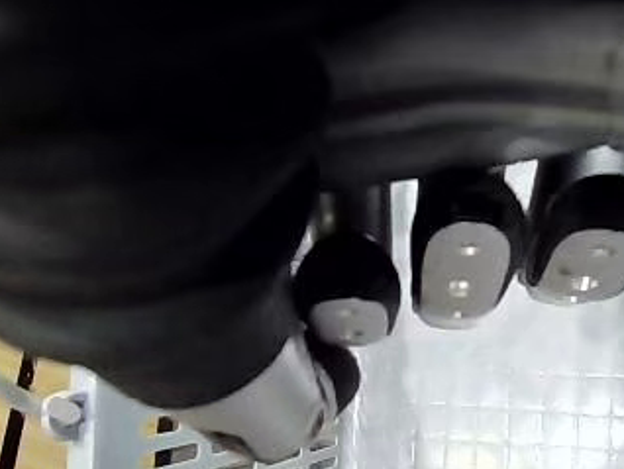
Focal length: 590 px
[request] How far into the scene is the surface at (519, 220), counting from the camera?
[reply] ~9.1 cm
[request] what depth is the surface at (142, 436) at
[reply] ~25.8 cm
[request] What is the depth value of the surface at (503, 230)?
[reply] ~8.9 cm
[request] In this picture, how far from the camera is the surface at (566, 320)?
[reply] ~33.4 cm
[request] At what distance from the camera does the surface at (570, 362) appear?
[reply] ~32.9 cm
[request] camera to the surface at (524, 261) longer than camera to the surface at (605, 44)? Answer yes or no.
[reply] yes
